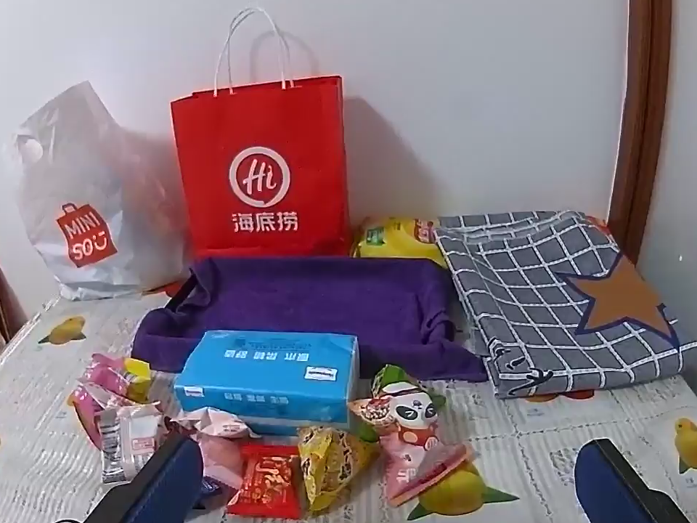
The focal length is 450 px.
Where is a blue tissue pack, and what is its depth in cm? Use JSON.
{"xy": [284, 383], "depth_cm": 35.8}
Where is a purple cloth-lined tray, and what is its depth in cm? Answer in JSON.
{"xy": [385, 301], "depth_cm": 56.9}
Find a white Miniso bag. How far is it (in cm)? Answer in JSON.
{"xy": [98, 209], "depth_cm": 51.3}
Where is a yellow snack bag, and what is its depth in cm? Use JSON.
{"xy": [332, 455], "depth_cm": 31.2}
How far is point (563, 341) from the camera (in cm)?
46.0
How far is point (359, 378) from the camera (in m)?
0.44
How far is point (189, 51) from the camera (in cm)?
54.0
